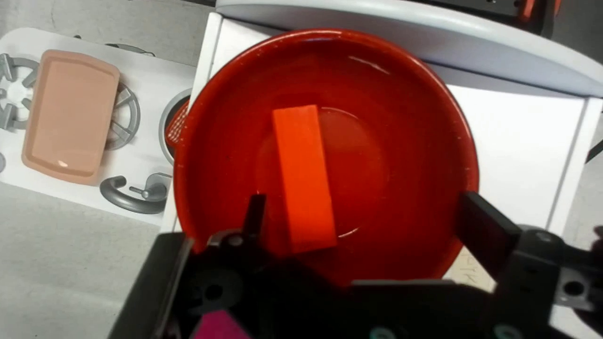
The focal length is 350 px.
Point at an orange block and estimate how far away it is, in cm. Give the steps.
Position in the image: (305, 179)
Opposite edges: (294, 107), (315, 250)
Apparent size = sqrt((315 - 294)**2 + (250 - 107)**2) = 145 px
Physical size ~ 9.0 cm
Depth = focal length * physical size / apparent size = 350 * 9.0 / 145 = 21.7 cm
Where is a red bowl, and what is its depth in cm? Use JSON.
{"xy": [405, 141], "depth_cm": 20.5}
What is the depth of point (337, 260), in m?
0.215
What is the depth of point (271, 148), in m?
0.233
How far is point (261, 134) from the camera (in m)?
0.231
